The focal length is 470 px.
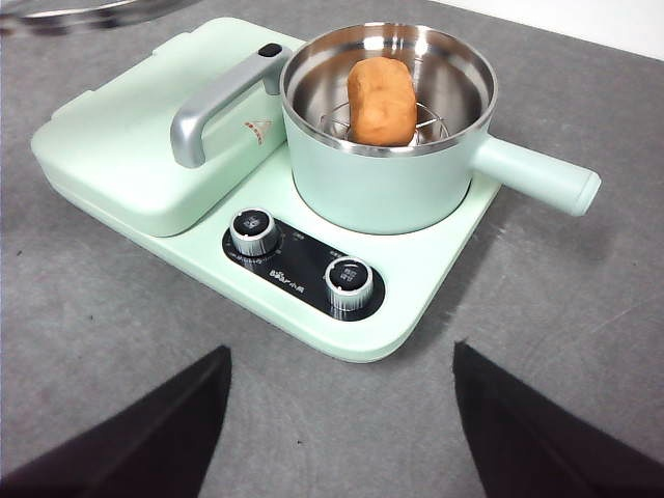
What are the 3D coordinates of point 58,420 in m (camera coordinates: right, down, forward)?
(-0.201, 0.124, 0.334)

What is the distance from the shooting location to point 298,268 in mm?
341

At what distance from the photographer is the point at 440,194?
0.343 meters

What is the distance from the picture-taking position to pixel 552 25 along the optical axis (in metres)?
0.645

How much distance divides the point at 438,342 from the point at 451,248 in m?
0.076

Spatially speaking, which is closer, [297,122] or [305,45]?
[297,122]

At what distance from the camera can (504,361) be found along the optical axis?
14.02 inches

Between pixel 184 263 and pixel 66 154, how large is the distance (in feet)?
0.432

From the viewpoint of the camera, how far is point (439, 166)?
0.315 m

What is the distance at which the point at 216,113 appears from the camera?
355 mm

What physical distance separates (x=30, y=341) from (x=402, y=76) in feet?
1.168

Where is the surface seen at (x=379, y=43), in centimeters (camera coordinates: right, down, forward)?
(3.2, -17.0, 38.9)

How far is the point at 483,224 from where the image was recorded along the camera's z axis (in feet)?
1.440

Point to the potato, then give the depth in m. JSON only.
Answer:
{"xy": [383, 101], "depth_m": 0.334}

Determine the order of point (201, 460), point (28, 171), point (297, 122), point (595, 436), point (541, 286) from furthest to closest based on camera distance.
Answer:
point (28, 171), point (541, 286), point (297, 122), point (201, 460), point (595, 436)

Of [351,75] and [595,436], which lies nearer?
[595,436]

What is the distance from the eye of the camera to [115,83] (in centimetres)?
43.7

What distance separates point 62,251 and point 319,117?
0.263m

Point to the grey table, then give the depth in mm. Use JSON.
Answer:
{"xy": [581, 343], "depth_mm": 364}

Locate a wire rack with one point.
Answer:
(431,125)
